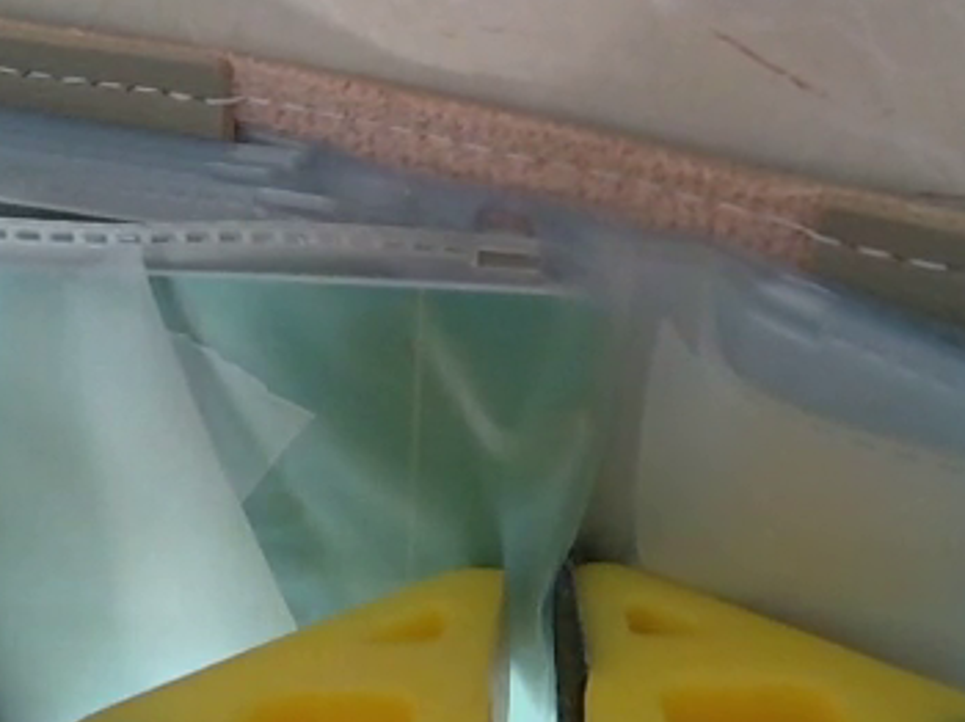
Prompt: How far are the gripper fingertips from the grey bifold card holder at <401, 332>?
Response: 3 cm

